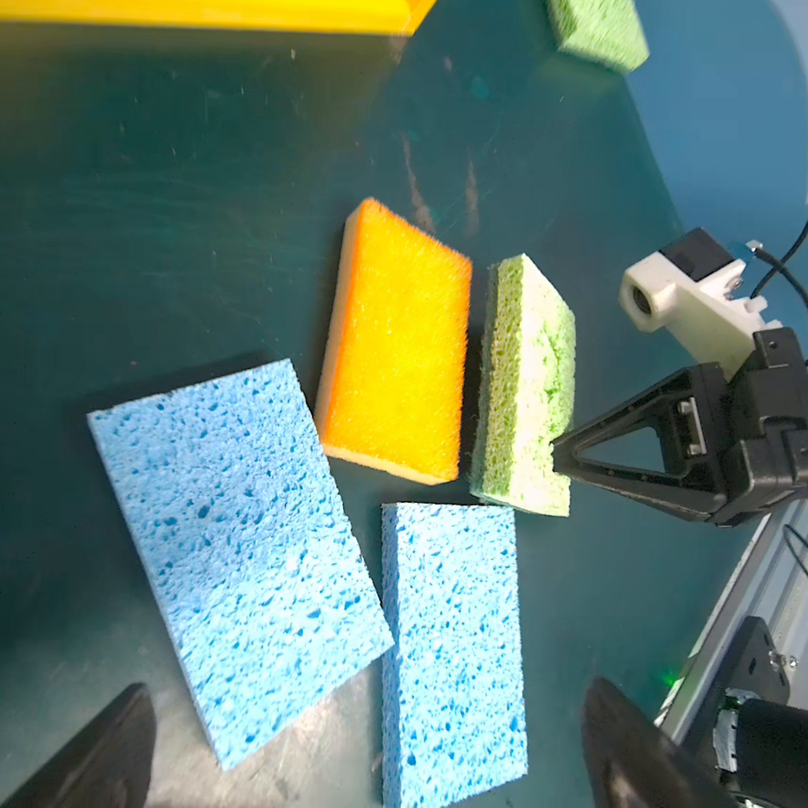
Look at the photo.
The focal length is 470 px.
which is further from the gripper's fingertips, the orange sponge at (388, 404) or the green sponge at (529, 327)? give the object's name.
green sponge

To place the green sponge at (529, 327) at the blue sponge at (214, 460), would a person move it down or up in the picture?
down

Locate the orange sponge at (388, 404) first; is the blue sponge at (214, 460) on its left or right side in the image?
left

Can you tell whether the blue sponge at (214, 460) is farther from the camera or closer to it than the green sponge at (529, 327)?
closer

